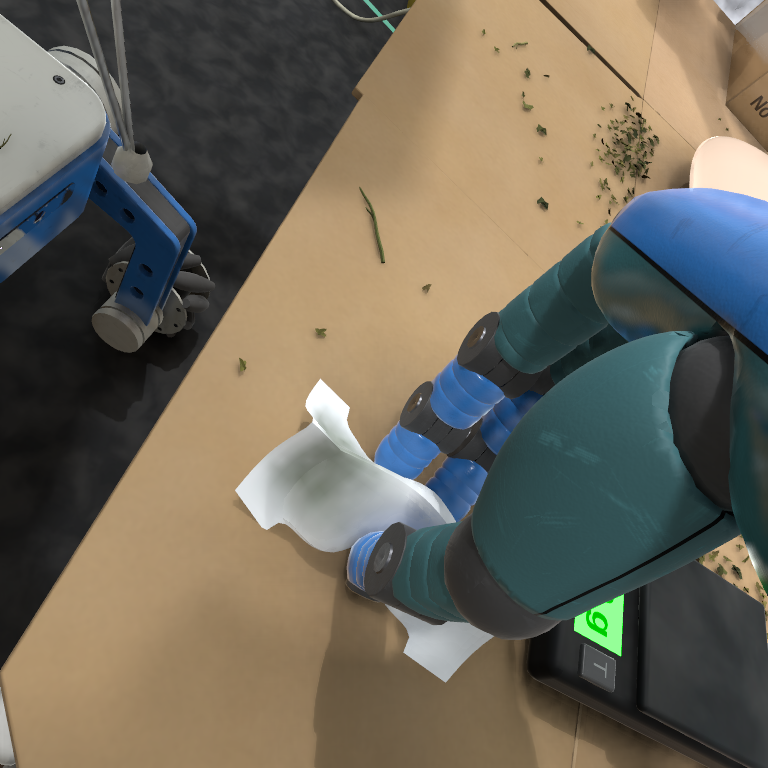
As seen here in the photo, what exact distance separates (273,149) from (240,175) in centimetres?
9.6

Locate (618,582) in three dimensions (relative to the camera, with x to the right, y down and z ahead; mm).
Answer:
(32, 27, 92)

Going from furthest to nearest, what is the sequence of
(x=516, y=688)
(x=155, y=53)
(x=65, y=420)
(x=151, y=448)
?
(x=155, y=53)
(x=65, y=420)
(x=516, y=688)
(x=151, y=448)

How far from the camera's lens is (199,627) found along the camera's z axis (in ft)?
0.476

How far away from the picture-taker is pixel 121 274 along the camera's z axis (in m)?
0.760

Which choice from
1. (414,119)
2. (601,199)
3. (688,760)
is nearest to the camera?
(688,760)

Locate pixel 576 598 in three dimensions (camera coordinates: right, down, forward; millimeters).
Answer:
(28, 31, 96)

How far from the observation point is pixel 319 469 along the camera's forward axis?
0.523 ft

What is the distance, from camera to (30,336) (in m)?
0.748

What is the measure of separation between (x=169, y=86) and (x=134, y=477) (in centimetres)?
102.0

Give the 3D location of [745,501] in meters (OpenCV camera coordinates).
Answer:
(0.038, 0.012, 0.070)

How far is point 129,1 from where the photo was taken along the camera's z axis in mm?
1037

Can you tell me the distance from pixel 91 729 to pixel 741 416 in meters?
0.126

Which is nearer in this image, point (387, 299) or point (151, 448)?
point (151, 448)

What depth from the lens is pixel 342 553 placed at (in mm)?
171

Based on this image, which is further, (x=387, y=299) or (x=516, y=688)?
(x=387, y=299)

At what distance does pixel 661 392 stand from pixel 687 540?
0.019m

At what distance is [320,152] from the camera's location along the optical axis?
1.140 meters

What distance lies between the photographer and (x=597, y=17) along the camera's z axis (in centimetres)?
42.7

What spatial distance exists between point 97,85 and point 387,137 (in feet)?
1.491

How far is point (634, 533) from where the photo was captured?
0.084 metres

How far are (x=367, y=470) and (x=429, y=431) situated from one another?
0.074ft

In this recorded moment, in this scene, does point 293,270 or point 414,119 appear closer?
point 293,270
